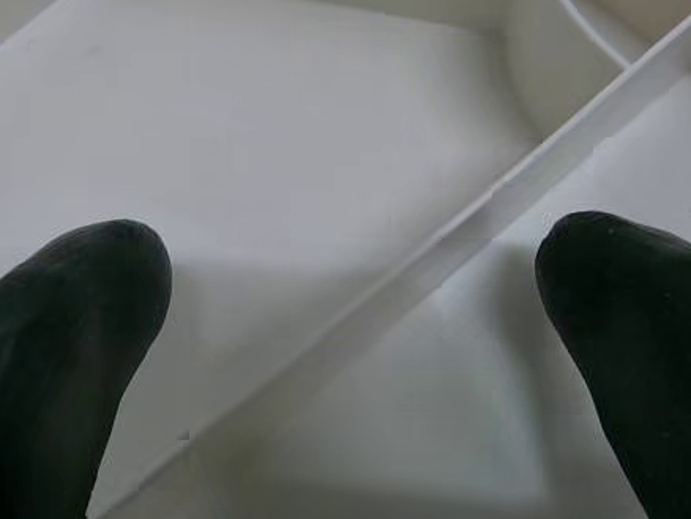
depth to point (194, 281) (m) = 0.12
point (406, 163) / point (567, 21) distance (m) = 0.04
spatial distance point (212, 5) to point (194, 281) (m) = 0.07
